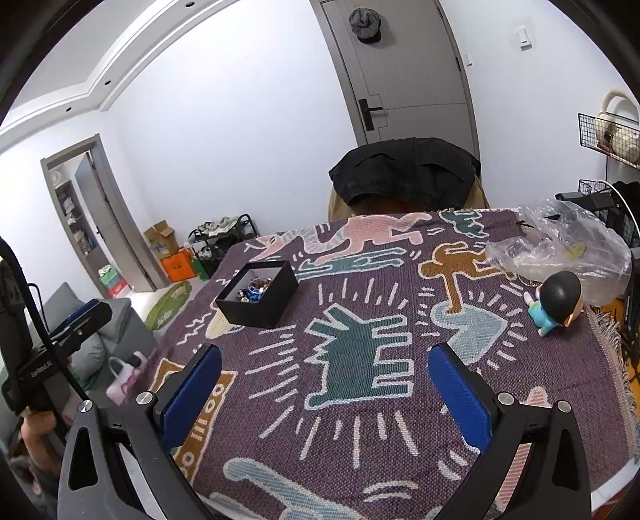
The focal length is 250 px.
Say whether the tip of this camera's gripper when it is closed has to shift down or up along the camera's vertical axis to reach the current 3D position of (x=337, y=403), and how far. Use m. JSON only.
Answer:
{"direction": "down", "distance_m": 0.113}

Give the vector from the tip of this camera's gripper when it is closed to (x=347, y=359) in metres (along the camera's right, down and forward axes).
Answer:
(0.030, 0.074, 0.181)

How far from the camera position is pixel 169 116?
1.535 meters

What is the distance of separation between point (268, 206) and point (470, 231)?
5.850 feet

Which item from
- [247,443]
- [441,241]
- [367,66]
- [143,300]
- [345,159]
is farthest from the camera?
[143,300]

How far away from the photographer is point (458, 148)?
65.6cm

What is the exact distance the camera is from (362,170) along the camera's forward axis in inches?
28.64

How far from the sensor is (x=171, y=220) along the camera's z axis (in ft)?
7.299

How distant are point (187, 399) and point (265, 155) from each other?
195.5cm

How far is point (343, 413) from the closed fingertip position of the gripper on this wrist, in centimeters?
17.0

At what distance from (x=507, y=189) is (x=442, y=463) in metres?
1.540

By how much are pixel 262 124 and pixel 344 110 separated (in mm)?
620

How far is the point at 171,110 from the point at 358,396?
8.040 feet

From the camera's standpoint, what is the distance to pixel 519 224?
42.0cm

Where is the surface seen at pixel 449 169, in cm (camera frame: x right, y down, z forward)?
(37.7, -32.0, 62.7)

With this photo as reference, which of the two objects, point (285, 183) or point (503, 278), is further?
point (285, 183)

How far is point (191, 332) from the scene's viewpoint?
44.6 centimetres

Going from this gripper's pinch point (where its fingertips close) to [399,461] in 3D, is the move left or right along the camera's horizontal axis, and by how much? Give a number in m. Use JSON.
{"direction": "right", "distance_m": 0.074}

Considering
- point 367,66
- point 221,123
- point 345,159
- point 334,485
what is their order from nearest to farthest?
point 334,485 < point 345,159 < point 367,66 < point 221,123

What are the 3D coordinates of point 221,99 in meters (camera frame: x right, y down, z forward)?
(-0.810, -1.381, 1.452)

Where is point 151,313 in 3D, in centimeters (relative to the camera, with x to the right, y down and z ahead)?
(-186.2, 40.6, 215.9)

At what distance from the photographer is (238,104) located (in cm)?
147.5

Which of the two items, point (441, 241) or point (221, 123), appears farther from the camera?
point (221, 123)

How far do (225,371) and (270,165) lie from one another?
5.784ft

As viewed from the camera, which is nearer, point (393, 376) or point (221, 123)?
point (393, 376)

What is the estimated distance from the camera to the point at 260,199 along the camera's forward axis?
1.956 metres

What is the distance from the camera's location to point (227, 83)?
53.64 inches
